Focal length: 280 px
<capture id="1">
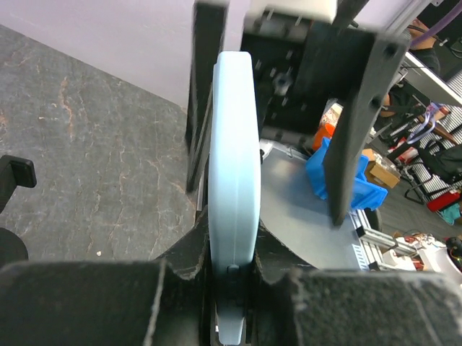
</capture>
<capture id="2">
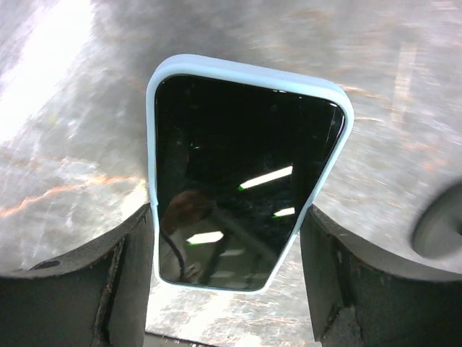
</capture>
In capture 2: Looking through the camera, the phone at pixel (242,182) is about 125 mm away.
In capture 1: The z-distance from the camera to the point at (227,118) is 77 mm.
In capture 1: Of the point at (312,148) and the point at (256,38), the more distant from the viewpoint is the point at (312,148).
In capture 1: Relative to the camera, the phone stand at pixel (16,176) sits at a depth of 259 mm.
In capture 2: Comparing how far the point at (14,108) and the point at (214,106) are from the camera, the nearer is the point at (214,106).
